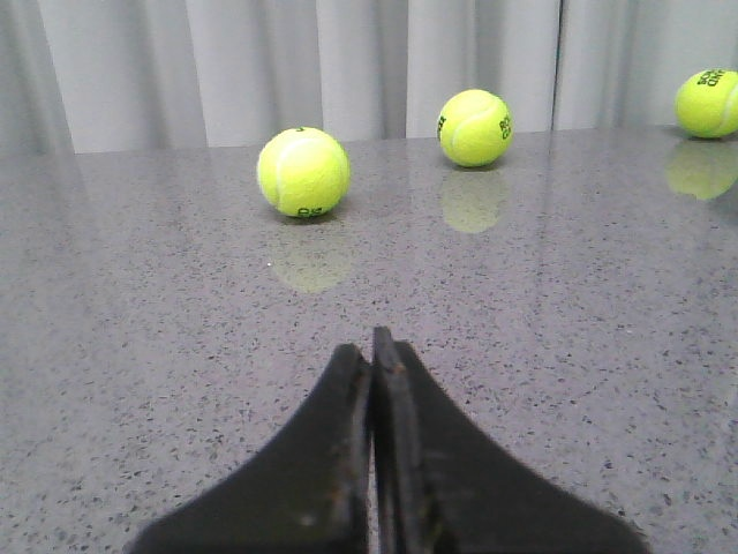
[INFO] deeper of point column 427, row 253 and point column 599, row 392: point column 427, row 253
[INFO] line length point column 99, row 44 to point column 238, row 343: 48.9 cm
[INFO] estimated depth of point column 520, row 297: 30.4 cm
[INFO] distant one of point column 99, row 44, point column 54, row 381: point column 99, row 44
[INFO] dist point column 54, row 381 to point column 168, row 503: 10.7 cm
[INFO] point column 238, row 343 depth: 28.1 cm
